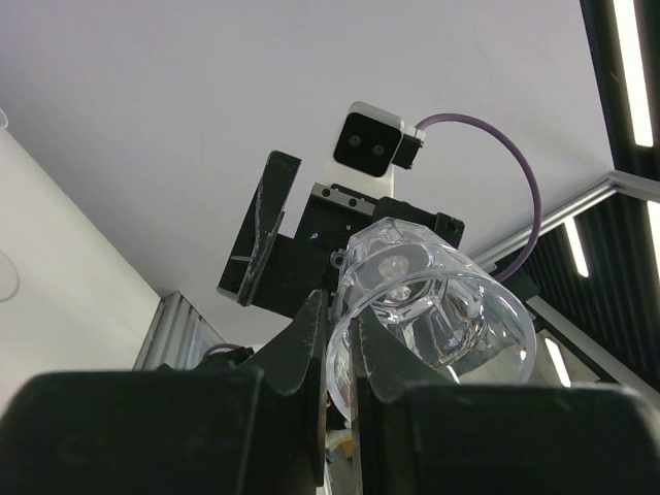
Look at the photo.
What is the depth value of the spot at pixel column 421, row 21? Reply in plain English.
I'd say 27.0 in.
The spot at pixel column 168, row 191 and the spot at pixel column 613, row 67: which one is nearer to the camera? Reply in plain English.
the spot at pixel column 168, row 191
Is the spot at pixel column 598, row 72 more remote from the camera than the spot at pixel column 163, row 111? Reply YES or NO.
YES
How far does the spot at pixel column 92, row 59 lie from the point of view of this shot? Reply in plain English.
It's 24.3 in away.
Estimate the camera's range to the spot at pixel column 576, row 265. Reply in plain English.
It's roughly 137.6 in from the lens.
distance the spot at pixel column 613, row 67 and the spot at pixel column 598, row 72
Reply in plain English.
Roughly 4.0 in.
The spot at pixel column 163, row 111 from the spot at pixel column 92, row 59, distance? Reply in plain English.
approx 4.8 in
